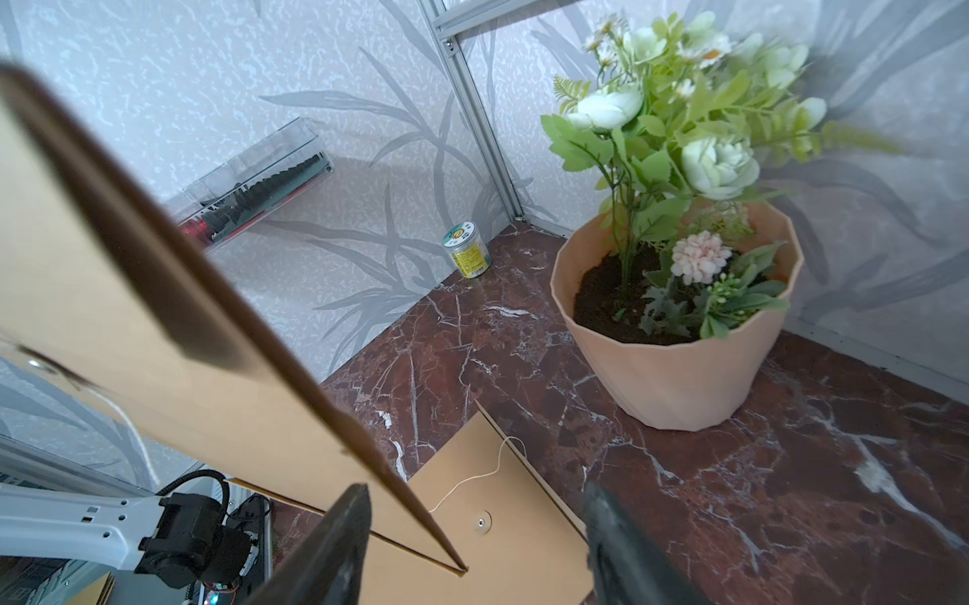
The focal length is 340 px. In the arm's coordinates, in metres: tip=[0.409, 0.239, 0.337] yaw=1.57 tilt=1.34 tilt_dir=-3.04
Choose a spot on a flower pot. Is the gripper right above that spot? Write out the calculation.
Flower pot: at (676, 377)
Going straight down, the gripper lands: below the picture
Offset right in the picture ≈ 0.099 m
Offset up in the picture ≈ 0.140 m
Picture right, in the arm's axes = (cos(yaw), sin(yaw)) = (cos(1.57), sin(1.57)) = (0.001, 1.000)
Picture up, in the arm's axes = (-sin(yaw), cos(yaw)) = (-1.000, 0.001)
Move = offset right × picture right + offset up × picture up = 0.099 × (0.001, 1.000) + 0.140 × (-1.000, 0.001) = (-0.140, 0.099) m
Target = tip + move = (0.409, 0.239) + (-0.140, 0.099) = (0.269, 0.338) m
Length of the move = √((-0.140)² + 0.099²) = 0.171 m
Lined up (within 0.02 m)? 0.171 ≥ 0.02, so no
